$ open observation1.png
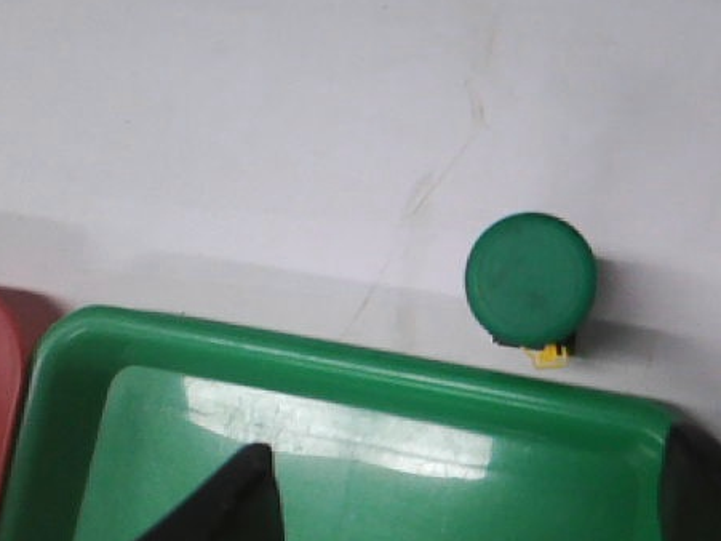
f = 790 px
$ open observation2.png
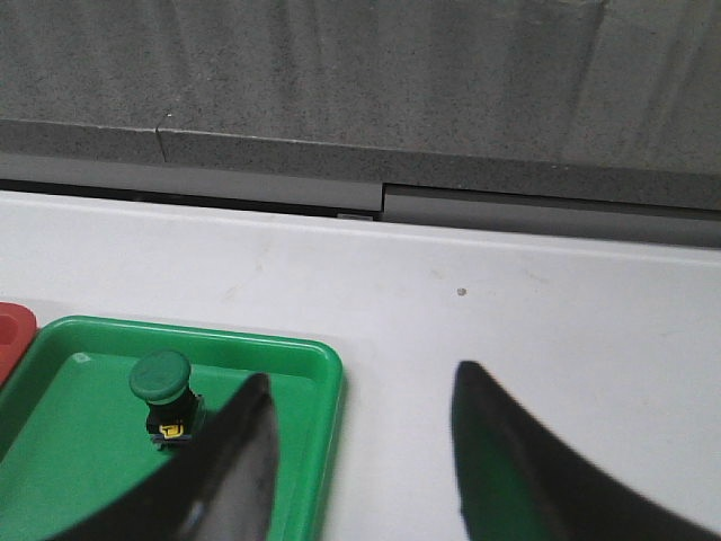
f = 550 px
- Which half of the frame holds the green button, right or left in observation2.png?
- Left.
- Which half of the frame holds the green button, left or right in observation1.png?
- Right.
